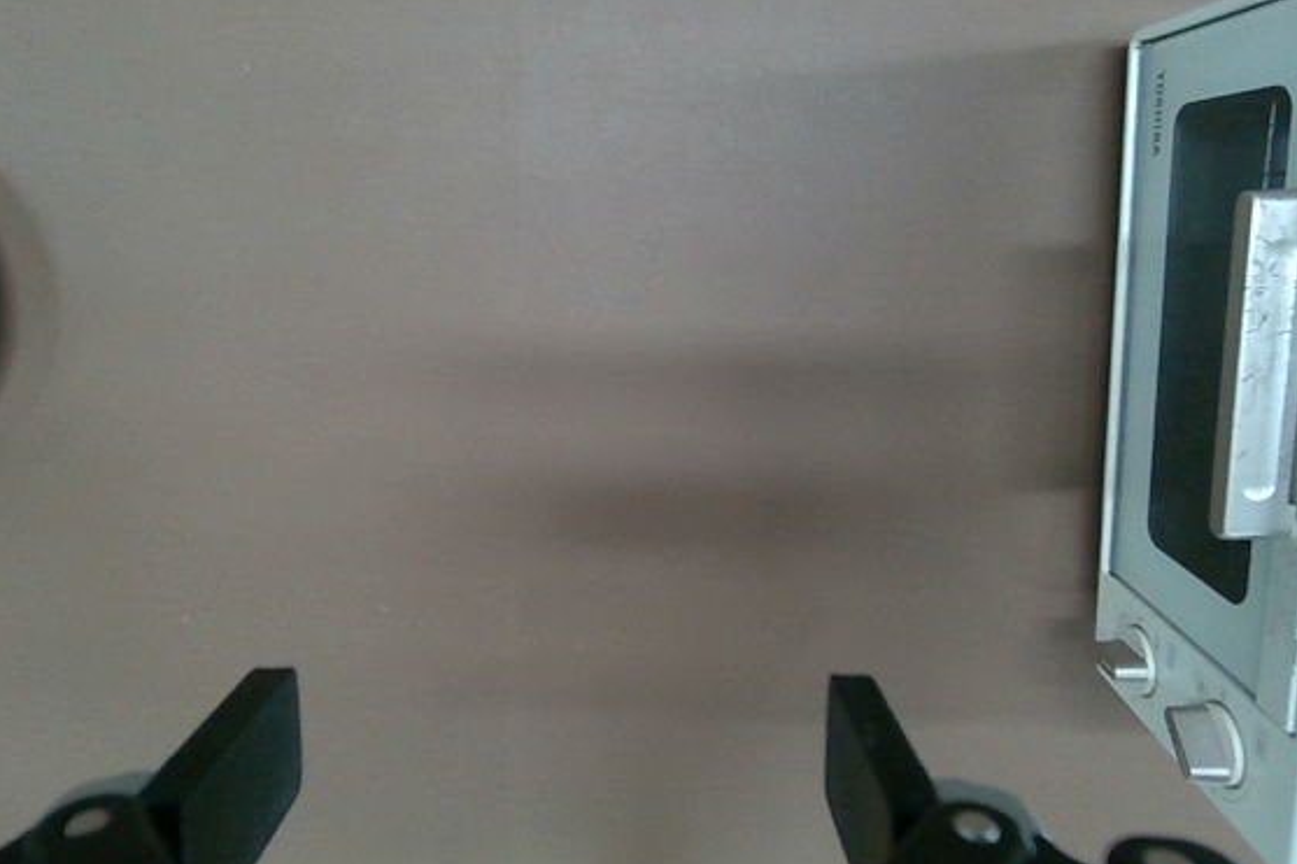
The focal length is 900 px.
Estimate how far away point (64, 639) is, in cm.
58.4
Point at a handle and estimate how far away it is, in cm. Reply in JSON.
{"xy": [1272, 357], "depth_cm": 33.4}
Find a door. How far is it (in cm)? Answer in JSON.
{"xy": [1184, 506], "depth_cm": 43.5}
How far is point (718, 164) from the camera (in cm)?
51.5
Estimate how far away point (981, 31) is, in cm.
49.5
